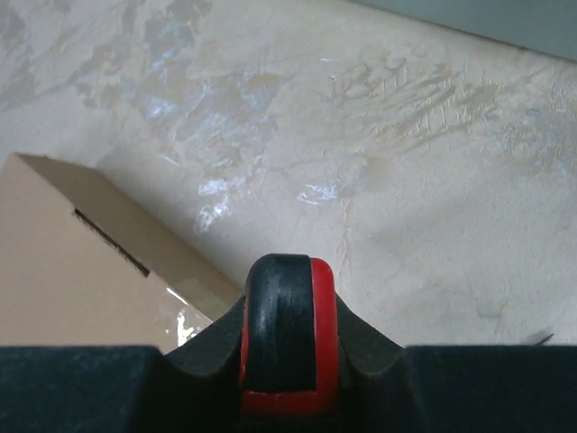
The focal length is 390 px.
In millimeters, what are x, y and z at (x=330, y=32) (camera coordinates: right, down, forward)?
(26, -115, 245)

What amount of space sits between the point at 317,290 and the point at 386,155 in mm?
159

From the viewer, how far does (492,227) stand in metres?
0.21

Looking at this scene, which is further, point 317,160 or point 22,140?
point 22,140

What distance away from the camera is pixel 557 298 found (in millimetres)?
198

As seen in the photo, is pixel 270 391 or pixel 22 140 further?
pixel 22 140

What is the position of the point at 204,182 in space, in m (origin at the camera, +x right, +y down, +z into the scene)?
(-0.056, -0.022, 0.262)

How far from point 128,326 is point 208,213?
0.09 m

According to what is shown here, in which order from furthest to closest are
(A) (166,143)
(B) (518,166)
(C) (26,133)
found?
(C) (26,133), (A) (166,143), (B) (518,166)

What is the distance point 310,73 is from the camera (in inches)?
9.71

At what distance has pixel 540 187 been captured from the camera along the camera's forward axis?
204 mm

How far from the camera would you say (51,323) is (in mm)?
212

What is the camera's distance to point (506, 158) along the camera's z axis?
21.0cm

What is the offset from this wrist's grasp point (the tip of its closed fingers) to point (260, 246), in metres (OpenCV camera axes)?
(-0.019, -0.009, 0.099)

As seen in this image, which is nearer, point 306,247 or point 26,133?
point 306,247

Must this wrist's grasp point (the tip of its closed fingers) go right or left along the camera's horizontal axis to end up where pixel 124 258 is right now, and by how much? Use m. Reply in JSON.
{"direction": "left", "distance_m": 0.085}

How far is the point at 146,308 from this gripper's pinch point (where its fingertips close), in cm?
8.8

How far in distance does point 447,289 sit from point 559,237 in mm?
63

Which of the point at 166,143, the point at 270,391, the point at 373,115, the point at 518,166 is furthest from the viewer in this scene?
the point at 166,143

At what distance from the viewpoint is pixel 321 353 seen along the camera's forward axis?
8.0cm

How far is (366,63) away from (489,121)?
0.259 feet

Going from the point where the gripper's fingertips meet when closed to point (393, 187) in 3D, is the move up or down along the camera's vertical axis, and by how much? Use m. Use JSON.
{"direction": "up", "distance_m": 0.045}

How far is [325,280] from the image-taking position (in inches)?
3.56

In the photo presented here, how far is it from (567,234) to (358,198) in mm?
111

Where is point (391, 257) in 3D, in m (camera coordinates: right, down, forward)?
(0.059, 0.024, 0.224)

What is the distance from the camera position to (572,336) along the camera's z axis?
7.65 inches

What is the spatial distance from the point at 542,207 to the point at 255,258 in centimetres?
16.4
